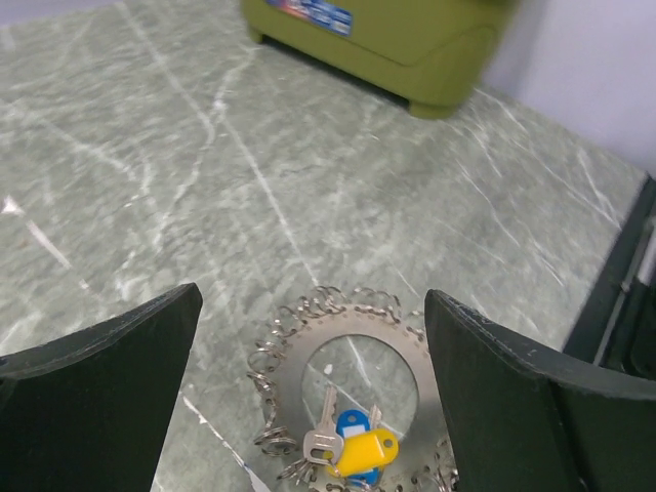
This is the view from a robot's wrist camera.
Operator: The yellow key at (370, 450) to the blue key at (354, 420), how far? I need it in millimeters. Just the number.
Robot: 25
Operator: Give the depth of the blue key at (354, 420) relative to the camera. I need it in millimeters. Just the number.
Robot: 274
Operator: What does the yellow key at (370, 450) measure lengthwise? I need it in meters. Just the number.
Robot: 0.040
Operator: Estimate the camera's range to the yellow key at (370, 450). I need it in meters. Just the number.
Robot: 0.254
